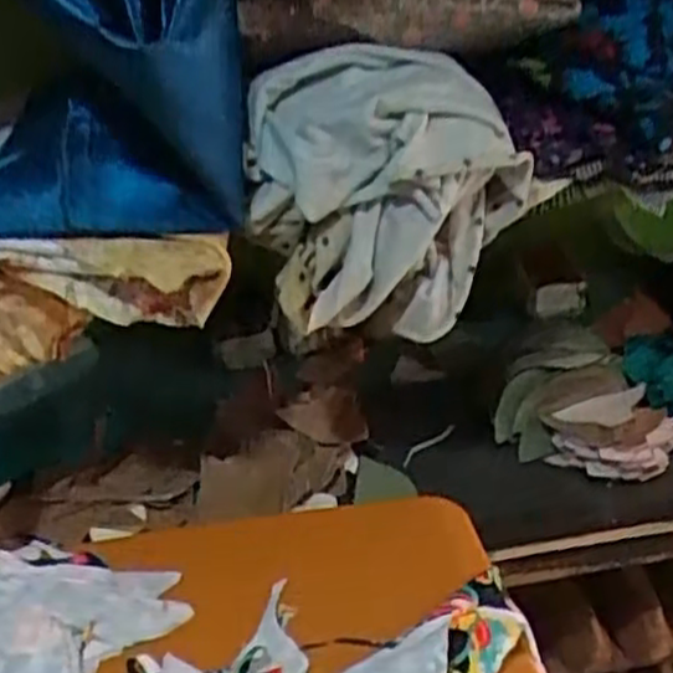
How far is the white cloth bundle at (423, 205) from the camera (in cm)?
66.0
